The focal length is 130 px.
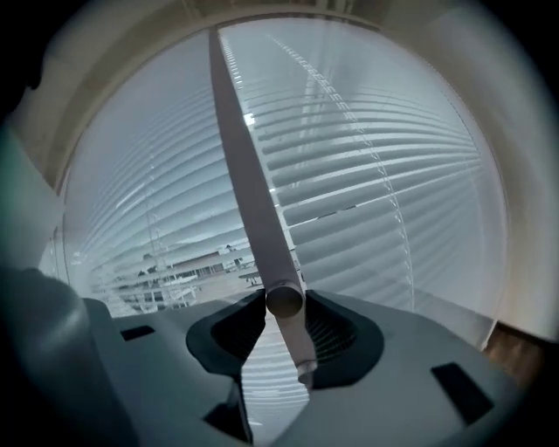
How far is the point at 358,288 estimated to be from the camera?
0.131 meters

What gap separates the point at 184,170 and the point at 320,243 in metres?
0.201

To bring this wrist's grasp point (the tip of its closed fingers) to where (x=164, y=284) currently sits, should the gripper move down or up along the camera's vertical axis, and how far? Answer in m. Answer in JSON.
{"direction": "down", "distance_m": 0.042}

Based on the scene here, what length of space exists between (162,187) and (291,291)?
0.219 meters

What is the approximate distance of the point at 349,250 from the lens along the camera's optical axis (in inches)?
5.33

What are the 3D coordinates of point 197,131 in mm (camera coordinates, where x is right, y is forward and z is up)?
(-124, 155, 135)

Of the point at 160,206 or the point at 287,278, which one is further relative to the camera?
the point at 160,206

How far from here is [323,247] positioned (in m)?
0.137

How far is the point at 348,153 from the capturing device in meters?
0.147

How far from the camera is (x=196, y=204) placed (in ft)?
0.496

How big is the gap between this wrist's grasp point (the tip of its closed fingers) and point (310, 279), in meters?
0.050

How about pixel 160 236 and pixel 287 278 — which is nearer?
pixel 287 278

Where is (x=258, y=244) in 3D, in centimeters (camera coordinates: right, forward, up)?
(-1.8, 10.8, -1.9)

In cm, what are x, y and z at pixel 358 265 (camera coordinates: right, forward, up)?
(8.8, 13.3, -5.0)

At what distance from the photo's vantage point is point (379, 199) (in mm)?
139

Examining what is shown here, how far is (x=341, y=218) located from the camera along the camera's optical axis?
0.457ft

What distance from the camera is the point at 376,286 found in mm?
129

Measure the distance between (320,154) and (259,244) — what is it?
0.126 metres

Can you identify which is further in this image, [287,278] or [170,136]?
[170,136]

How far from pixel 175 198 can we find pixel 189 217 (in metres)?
0.038

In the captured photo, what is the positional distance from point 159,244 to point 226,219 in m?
0.120

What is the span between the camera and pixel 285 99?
150 mm

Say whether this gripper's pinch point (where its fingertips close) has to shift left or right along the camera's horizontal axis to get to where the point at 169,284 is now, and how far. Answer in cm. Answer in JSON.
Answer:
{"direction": "left", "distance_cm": 16.0}

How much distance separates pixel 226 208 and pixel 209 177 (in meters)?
0.048

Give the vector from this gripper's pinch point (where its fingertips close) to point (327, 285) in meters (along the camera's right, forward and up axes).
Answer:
(0.058, 0.027, -0.017)
